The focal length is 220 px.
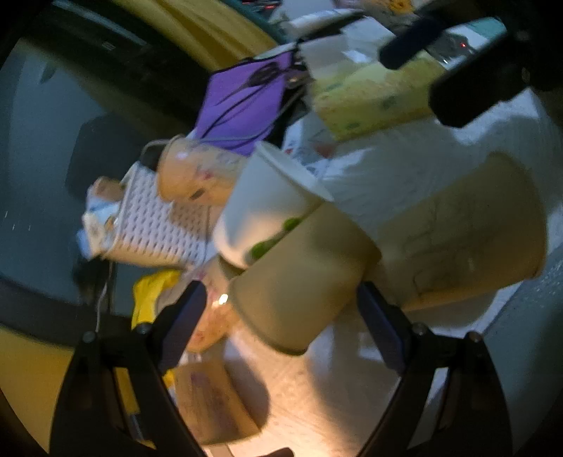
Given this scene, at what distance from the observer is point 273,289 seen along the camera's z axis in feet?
0.361

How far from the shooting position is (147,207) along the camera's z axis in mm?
199

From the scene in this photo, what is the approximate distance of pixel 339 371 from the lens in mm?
128

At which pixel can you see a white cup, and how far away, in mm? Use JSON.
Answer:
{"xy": [260, 214], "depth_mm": 144}

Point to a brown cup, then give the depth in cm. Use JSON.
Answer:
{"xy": [303, 281], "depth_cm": 10.7}

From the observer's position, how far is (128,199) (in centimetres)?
18.2

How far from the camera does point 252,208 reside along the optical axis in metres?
0.145

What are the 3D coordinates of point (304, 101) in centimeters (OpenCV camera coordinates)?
(2.8, -14.6, 21.8)

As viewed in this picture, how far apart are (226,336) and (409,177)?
222mm

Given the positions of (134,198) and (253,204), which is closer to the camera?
(253,204)

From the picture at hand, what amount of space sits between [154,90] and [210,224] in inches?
28.71

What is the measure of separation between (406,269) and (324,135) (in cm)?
16.0

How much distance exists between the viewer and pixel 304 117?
221mm

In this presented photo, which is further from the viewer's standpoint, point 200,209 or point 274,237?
point 200,209

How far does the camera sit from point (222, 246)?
0.530 ft

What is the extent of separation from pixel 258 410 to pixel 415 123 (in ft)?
0.976

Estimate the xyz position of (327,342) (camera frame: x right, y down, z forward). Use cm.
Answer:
(3.5, 8.6, 14.2)

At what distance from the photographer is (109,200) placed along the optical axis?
18.7 centimetres

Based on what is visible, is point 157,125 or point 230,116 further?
point 157,125
